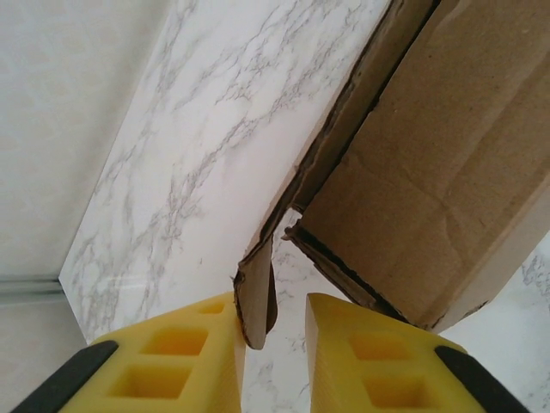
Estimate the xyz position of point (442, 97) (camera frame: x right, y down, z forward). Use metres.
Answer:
(0.043, -0.027, 0.085)

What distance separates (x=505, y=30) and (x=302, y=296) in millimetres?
241

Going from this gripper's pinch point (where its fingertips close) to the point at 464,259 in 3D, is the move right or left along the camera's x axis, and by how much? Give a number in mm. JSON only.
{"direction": "right", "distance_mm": 44}

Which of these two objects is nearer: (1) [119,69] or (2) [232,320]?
(2) [232,320]

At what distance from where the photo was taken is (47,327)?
0.546m

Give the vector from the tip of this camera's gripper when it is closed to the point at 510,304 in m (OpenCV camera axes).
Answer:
(0.141, 0.030, 0.105)

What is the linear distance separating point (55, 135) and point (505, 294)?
0.570 metres

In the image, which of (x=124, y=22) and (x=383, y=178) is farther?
(x=124, y=22)

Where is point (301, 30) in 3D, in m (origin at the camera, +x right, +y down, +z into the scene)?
(0.027, -0.170, 0.326)

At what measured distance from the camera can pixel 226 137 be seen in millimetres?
369

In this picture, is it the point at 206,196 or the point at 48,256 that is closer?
the point at 206,196

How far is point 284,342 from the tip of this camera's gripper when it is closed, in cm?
21.5

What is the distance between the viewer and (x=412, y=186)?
0.287 ft

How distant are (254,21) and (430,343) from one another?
0.382 meters

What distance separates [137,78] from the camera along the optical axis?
1.691 feet

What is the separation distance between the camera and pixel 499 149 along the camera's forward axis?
0.253 ft

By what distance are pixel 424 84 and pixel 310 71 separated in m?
0.242

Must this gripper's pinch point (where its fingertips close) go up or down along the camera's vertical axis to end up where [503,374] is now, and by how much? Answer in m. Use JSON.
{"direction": "down", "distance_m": 0.071}

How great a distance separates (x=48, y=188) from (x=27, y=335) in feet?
0.759

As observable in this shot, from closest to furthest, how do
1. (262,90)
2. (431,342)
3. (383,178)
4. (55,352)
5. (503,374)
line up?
1. (431,342)
2. (383,178)
3. (503,374)
4. (262,90)
5. (55,352)

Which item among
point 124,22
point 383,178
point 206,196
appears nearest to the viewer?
point 383,178

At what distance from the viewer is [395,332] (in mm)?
70

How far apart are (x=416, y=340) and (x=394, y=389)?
12 millimetres

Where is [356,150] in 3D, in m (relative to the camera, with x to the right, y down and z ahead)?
(0.024, -0.016, 0.097)

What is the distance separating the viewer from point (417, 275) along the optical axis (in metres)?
0.085

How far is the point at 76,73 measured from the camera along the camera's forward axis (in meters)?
0.469

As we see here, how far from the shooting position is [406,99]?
0.297 feet
